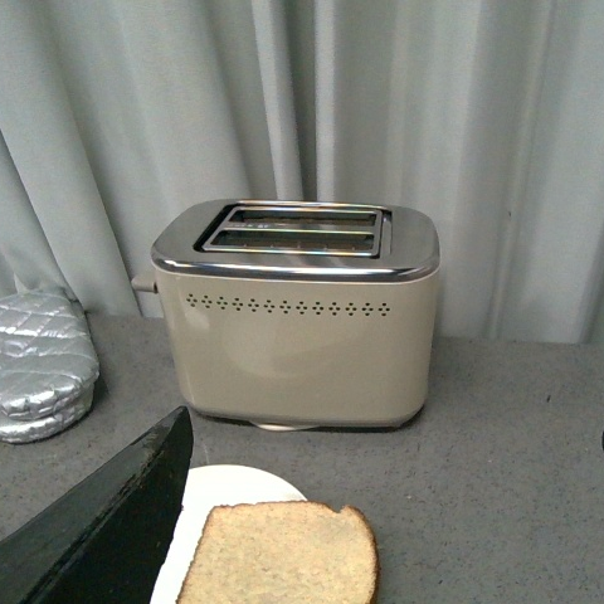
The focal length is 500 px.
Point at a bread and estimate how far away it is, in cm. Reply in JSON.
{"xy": [297, 553], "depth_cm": 34.7}
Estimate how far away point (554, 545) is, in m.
0.379
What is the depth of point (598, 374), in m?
0.561
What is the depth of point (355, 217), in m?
0.488
